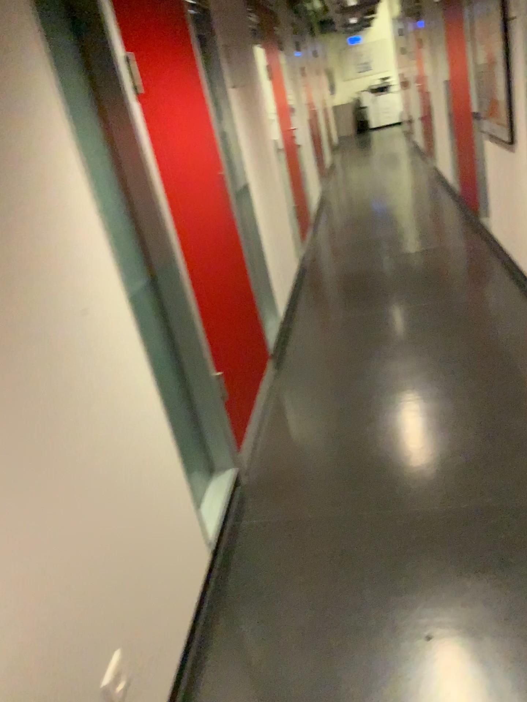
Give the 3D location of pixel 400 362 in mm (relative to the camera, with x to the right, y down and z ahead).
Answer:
(728, 98, 3072)

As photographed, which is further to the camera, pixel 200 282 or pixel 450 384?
pixel 450 384

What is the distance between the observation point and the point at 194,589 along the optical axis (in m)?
1.80

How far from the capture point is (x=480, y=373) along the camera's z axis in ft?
9.19

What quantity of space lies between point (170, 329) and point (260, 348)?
3.88 feet

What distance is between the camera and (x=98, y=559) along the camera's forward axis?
1281 mm

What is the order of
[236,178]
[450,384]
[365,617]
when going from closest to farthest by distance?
[365,617]
[450,384]
[236,178]

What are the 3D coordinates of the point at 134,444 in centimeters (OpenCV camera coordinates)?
(-34, 27, 154)

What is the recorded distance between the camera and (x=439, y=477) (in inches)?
85.9

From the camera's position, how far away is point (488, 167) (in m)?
3.89

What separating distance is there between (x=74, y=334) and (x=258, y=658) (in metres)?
1.05

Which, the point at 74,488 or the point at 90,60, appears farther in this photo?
the point at 90,60

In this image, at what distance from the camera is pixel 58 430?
1.20m

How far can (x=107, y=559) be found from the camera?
1.32m

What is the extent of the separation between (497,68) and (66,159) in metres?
2.82

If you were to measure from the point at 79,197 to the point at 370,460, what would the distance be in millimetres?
1528

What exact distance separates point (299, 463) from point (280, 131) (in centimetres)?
342

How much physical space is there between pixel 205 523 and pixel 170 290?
2.73 ft

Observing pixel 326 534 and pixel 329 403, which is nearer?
pixel 326 534

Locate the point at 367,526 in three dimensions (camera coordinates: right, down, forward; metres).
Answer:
(0.37, 0.64, 2.03)

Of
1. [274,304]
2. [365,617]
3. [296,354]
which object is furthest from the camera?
[274,304]

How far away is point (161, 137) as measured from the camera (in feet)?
6.91

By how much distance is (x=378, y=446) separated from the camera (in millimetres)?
2439
